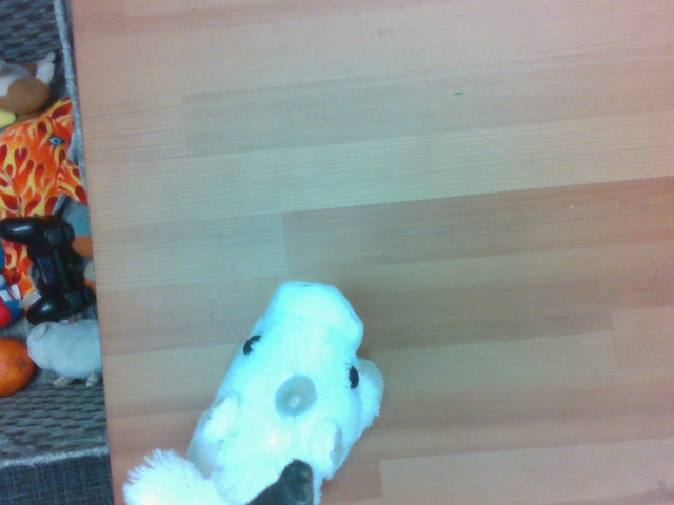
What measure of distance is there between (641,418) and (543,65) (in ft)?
0.754

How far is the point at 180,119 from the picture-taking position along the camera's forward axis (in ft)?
1.355

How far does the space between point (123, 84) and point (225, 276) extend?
0.460 ft

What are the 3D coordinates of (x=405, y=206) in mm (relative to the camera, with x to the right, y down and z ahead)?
(43, -26, 408)

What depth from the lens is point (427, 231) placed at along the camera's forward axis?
40.7 centimetres

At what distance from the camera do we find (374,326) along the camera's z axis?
40.5cm

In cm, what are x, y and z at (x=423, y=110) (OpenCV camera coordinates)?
(5.5, -8.7, 41.1)

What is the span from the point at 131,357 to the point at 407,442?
0.596ft

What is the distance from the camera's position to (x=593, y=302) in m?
0.404

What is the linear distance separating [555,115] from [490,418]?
196 mm

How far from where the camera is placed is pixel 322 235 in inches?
16.07

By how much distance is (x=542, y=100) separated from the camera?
0.410 m

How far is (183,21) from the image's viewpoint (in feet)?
1.361

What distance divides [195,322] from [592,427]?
0.842 ft

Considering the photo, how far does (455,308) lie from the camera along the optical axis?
40.5cm

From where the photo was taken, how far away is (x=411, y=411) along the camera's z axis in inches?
15.82

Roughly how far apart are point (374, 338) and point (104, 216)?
18.9 cm

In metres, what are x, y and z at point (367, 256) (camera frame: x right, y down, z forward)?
(0.018, 0.006, 0.407)
